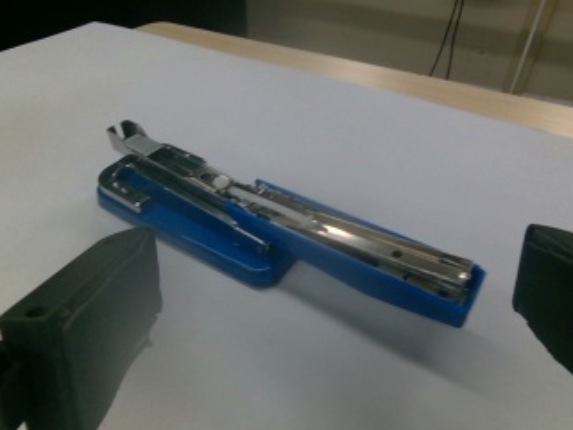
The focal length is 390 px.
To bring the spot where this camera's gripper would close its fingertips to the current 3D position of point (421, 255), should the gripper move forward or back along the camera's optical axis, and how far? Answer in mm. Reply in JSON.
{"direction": "forward", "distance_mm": 34}

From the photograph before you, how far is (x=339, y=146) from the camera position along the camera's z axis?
0.902 ft

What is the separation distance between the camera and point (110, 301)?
0.071m

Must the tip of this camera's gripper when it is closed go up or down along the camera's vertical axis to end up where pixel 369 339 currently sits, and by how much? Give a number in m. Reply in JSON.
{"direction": "down", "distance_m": 0.046}

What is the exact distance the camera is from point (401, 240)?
15.3 cm

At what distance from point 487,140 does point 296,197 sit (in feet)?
0.562

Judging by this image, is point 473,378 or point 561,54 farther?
point 561,54

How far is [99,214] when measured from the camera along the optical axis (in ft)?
0.767

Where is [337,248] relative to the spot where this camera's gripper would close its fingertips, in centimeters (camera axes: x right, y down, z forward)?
(0.8, 0.7, 4.8)

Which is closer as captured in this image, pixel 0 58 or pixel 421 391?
pixel 421 391

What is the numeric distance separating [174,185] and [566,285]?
0.184 metres

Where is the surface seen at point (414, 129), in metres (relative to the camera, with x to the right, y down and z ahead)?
(0.096, -0.064, 0.287)

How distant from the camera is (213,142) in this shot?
0.942ft

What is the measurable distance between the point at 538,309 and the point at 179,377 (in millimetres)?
130

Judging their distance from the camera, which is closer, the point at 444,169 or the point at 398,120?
the point at 444,169

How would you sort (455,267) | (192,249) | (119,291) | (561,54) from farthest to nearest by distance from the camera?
(561,54) > (192,249) > (455,267) > (119,291)

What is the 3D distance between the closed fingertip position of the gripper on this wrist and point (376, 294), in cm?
5.5

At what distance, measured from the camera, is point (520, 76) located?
1.218 meters

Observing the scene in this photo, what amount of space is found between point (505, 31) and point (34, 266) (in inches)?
54.60

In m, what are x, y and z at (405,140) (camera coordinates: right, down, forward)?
(0.086, -0.054, 0.277)

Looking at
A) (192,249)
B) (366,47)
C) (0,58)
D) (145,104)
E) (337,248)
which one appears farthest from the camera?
(366,47)

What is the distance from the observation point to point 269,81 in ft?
1.188

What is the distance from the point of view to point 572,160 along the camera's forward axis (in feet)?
0.818

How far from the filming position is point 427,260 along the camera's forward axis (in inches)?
5.66

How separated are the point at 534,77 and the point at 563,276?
4.664 ft

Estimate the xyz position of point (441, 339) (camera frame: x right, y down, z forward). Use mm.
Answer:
(65, 52, 161)

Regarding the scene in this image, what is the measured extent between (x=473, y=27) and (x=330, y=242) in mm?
1332
